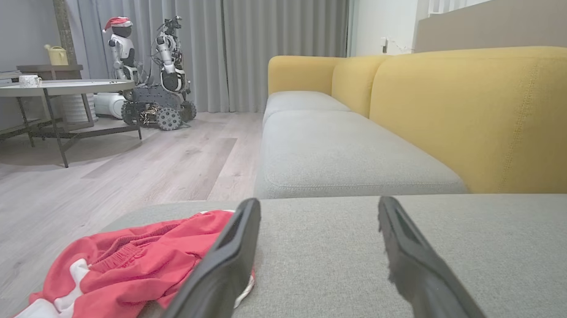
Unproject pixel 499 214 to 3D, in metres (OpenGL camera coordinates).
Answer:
(0.361, -0.093, -0.456)

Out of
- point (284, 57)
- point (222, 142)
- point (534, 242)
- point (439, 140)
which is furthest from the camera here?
point (284, 57)

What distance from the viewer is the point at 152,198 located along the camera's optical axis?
4.787 feet

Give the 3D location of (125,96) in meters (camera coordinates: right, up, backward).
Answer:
(-1.445, 0.575, -2.959)

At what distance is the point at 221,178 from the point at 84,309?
141.4 centimetres

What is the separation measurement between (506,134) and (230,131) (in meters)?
2.402

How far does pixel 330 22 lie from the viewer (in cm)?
357.9

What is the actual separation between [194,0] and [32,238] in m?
3.122

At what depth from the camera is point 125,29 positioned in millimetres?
3308

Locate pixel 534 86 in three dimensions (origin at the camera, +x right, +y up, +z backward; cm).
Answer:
(57.6, 17.0, -63.2)

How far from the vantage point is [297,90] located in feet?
9.606

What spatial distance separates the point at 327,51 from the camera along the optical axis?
366.1 centimetres

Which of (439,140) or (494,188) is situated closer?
(494,188)

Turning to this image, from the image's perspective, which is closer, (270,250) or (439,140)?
(270,250)

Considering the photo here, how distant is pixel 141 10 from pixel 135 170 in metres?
2.529

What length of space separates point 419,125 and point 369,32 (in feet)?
6.219

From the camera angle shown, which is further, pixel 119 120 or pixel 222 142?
pixel 119 120

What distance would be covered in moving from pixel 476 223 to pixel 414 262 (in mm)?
453

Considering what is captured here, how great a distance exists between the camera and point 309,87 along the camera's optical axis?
293.2cm

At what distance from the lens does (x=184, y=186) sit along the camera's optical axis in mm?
1585

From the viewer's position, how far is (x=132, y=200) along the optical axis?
1435 mm

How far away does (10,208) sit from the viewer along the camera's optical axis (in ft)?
4.491

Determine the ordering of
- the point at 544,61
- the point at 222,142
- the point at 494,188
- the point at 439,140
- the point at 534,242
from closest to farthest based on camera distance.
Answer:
the point at 534,242 → the point at 544,61 → the point at 494,188 → the point at 439,140 → the point at 222,142
